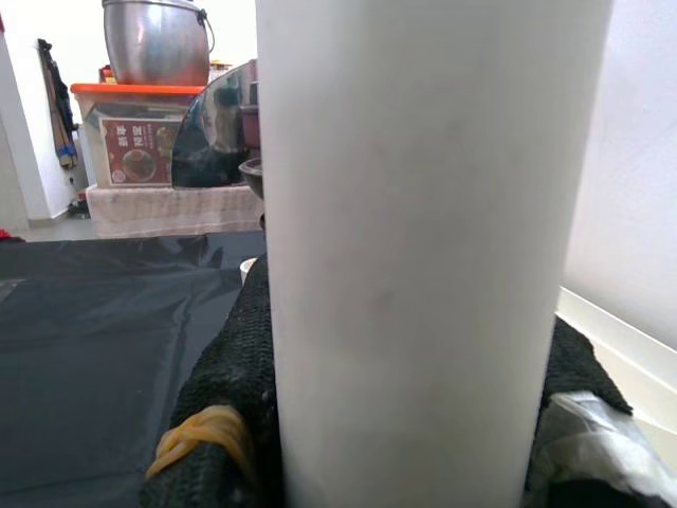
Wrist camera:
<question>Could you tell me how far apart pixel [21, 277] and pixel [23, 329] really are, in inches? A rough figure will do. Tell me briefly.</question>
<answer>Just about 7 inches.</answer>
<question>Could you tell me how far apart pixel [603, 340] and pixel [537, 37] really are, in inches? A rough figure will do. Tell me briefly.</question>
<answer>Just about 17 inches.</answer>
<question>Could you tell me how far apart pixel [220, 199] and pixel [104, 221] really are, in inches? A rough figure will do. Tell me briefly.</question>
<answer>Just about 13 inches.</answer>
